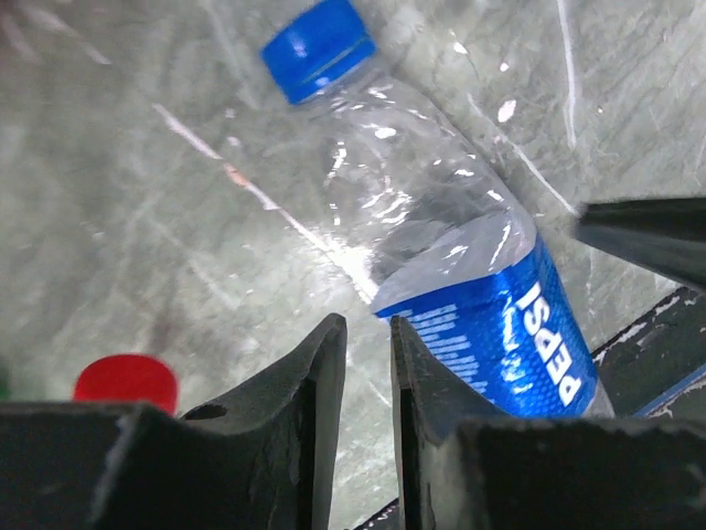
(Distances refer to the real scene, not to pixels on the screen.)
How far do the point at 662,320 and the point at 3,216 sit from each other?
0.28 metres

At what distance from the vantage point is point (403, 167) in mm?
173

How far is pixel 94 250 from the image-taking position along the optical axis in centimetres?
17.5

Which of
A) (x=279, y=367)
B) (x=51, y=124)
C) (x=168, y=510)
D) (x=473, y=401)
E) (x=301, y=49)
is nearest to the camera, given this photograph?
(x=168, y=510)

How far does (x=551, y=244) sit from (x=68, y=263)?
0.616ft

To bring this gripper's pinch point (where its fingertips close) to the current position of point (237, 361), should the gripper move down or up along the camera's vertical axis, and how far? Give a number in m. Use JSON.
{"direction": "down", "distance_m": 0.023}

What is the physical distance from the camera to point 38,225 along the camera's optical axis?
0.550ft

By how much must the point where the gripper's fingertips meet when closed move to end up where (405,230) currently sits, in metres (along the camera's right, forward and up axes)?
(0.016, 0.037, 0.032)

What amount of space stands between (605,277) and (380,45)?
0.14 meters

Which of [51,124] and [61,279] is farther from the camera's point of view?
[61,279]

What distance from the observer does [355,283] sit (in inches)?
7.69

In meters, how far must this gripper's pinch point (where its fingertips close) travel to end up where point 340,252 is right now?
0.05

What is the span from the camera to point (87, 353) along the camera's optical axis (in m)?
0.20

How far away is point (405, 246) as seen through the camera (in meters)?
0.19

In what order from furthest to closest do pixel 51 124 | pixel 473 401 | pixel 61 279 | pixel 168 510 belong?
pixel 61 279 → pixel 51 124 → pixel 473 401 → pixel 168 510

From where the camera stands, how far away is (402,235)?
0.19m

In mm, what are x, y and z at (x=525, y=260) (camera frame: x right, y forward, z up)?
(56, 150, 2)

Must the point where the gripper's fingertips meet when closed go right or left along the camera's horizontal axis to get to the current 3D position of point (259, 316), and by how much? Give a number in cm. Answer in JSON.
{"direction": "left", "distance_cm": 4.2}

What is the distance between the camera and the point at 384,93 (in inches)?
6.31

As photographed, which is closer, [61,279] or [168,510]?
[168,510]

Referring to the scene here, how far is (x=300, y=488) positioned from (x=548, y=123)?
15.2 cm

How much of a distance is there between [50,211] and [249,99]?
7.7 cm

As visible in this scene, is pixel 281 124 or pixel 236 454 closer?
pixel 236 454

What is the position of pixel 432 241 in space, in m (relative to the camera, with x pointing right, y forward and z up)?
(0.032, 0.185, 0.009)

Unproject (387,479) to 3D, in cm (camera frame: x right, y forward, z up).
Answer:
(2.0, 26.0, -11.8)

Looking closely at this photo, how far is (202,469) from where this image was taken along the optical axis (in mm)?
49

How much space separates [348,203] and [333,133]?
0.03 m
